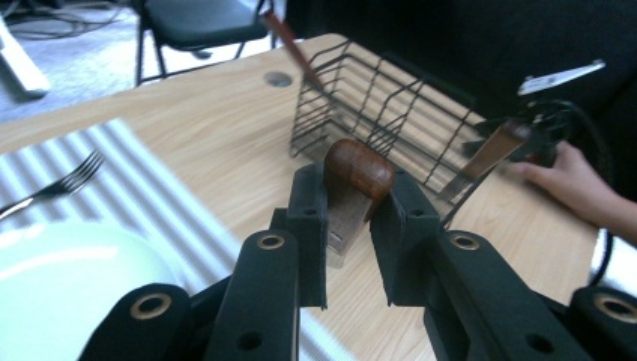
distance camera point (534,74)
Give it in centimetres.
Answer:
115.3
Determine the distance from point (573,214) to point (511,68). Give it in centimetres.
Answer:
93.5
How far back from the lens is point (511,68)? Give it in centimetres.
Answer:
119.5
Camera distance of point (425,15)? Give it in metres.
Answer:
1.328
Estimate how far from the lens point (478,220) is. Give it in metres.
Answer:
0.417
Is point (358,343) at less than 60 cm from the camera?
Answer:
Yes.
